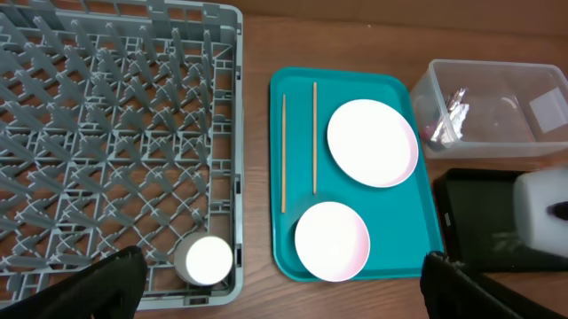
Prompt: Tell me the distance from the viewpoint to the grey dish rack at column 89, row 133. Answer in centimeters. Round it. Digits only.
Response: 47

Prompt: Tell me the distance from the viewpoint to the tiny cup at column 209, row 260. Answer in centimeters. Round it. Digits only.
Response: 35

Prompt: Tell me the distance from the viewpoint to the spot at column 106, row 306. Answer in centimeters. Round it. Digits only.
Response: 8

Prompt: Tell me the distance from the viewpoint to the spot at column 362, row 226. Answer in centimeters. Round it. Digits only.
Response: 46

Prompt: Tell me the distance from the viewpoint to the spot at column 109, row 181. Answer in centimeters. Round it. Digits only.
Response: 45

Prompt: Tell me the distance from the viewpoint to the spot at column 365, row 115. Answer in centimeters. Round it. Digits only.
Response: 58

